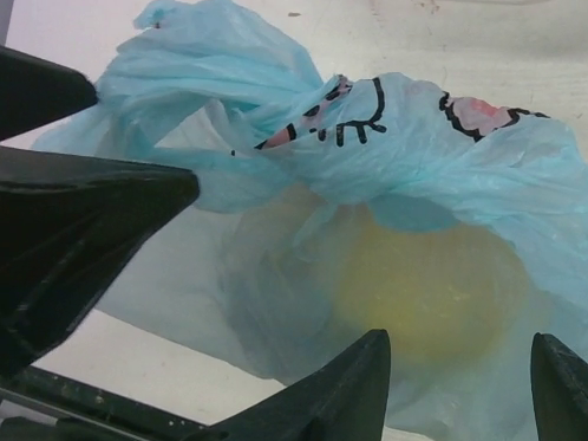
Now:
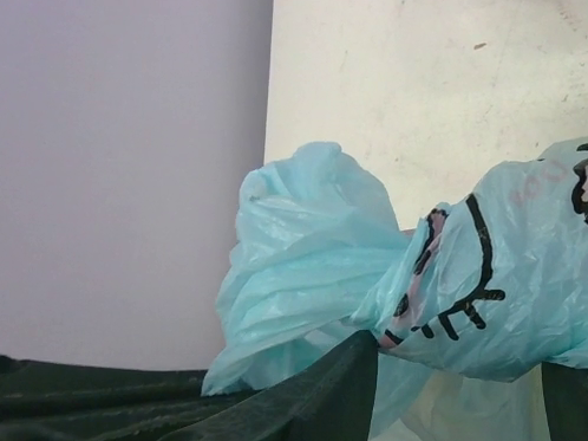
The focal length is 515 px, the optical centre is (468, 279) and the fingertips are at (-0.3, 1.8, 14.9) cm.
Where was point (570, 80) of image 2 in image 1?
[373, 68]
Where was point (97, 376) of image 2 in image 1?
out of view
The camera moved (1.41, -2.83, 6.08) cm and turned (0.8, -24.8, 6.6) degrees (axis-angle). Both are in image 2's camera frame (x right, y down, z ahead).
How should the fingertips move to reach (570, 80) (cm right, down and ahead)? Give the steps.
Match in image 1: (373, 68)
Lens distortion: small
Without the rotation = (373, 68) rotated by (-0.8, 24.8, -6.6) degrees = (575, 75)
Disparity in x = 575 - 570 = 5 px, too small to triangulate
Estimated depth ≈ 33.2 cm
Right of the camera = (x - centre x) · depth / focal length = (570 - 468) · 33.2 / 515 = 6.6 cm
Down from the camera = (y - centre y) · depth / focal length = (80 - 279) · 33.2 / 515 = -12.8 cm
From the fingertips = (right, down, depth) - fingertips = (6.6, -12.8, 33.2) - (-0.3, 1.8, 14.9) = (6.9, -14.6, 18.3) cm
Between the fingers? no
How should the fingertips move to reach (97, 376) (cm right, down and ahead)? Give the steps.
Match in image 1: out of view, so can't triangulate
Estimated depth ≈ 15.4 cm
Right of the camera ≈ -11.3 cm
Down from the camera ≈ 2.9 cm
From the fingertips = (right, down, depth) - fingertips = (-11.3, 2.9, 15.4) - (-0.3, 1.8, 14.9) = (-11.0, 1.1, 0.5) cm
Between the fingers? no
